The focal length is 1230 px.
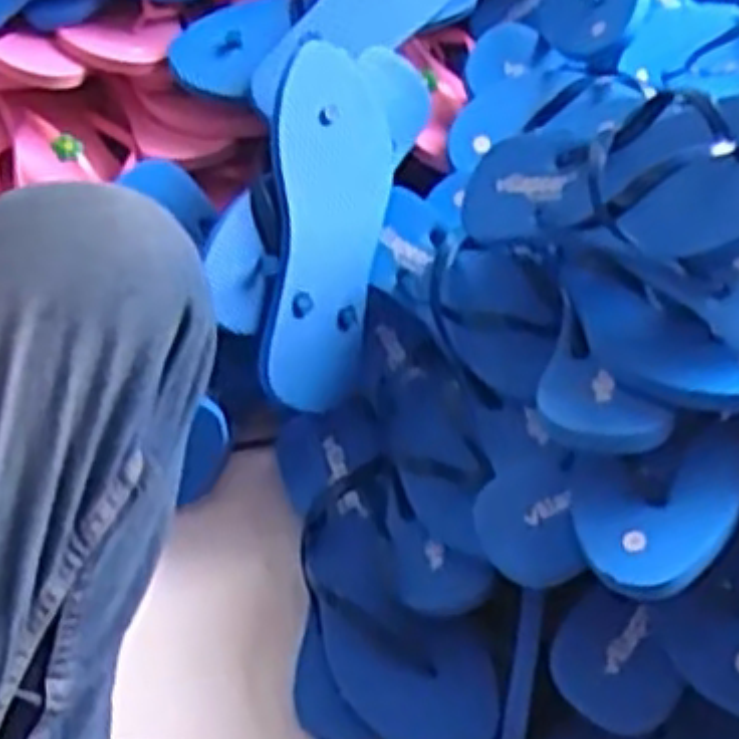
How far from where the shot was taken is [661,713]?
2.318 ft

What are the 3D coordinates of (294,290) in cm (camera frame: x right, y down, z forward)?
(-4.9, -5.2, 79.3)

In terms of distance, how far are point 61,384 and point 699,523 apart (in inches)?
13.50

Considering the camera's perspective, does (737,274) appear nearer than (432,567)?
Yes

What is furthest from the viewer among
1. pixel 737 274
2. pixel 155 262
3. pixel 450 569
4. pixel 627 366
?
pixel 450 569

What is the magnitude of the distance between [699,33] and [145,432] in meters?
0.640

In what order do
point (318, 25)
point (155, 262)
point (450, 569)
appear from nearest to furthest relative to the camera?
point (155, 262)
point (450, 569)
point (318, 25)

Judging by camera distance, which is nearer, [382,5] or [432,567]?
[432,567]

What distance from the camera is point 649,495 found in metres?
0.670

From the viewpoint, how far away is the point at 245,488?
33.60 inches

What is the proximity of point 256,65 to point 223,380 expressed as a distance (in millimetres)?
239

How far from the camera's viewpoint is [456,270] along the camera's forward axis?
2.618ft

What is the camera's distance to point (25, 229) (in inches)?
19.03

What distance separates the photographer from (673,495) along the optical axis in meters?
0.666

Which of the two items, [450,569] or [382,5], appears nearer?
[450,569]

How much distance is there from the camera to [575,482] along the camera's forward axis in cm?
69.9

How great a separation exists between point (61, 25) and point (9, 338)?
51.5 cm

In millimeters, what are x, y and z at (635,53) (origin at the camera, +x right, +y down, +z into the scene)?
(205, -245, 937)

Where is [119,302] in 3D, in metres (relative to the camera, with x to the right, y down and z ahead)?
(-0.099, -0.027, 0.482)

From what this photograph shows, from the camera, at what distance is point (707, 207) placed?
61.7 centimetres

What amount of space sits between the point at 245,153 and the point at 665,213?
1.187ft

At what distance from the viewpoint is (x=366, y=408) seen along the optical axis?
0.841m

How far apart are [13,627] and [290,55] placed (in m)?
0.479
